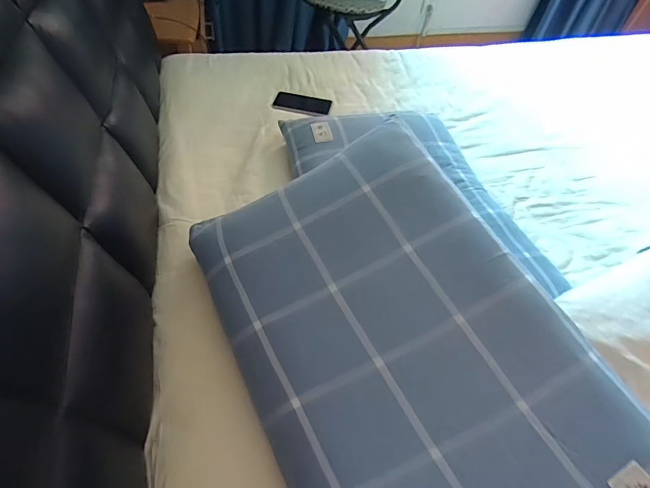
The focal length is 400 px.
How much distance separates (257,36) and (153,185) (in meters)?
1.30

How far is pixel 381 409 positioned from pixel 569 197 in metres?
0.74

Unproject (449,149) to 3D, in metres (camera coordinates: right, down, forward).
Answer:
(0.286, -0.219, 0.920)

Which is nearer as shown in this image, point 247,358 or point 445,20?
point 247,358

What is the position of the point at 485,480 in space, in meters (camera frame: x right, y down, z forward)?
(0.181, 0.268, 0.450)

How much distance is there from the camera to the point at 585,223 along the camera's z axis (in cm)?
89.2

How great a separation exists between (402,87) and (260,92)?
421 millimetres

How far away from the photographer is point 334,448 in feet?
1.56

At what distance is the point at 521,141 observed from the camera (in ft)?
3.40

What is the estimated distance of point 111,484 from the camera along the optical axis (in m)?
0.43

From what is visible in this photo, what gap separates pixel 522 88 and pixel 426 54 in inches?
13.39

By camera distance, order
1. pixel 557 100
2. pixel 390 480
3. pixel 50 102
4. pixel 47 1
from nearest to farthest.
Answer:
pixel 390 480
pixel 50 102
pixel 47 1
pixel 557 100

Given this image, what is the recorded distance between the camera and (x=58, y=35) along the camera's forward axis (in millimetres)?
597

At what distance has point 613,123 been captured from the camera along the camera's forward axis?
1116 millimetres

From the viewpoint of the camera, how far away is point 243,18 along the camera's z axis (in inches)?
69.99

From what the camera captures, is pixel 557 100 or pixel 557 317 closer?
pixel 557 317

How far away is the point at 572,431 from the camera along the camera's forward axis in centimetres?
45.5

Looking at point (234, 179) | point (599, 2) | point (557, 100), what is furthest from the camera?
point (599, 2)

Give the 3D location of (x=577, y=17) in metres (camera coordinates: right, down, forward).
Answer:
(1.320, -1.187, 2.096)

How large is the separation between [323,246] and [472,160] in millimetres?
621

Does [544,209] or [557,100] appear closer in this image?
[544,209]

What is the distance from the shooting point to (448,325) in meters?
0.53
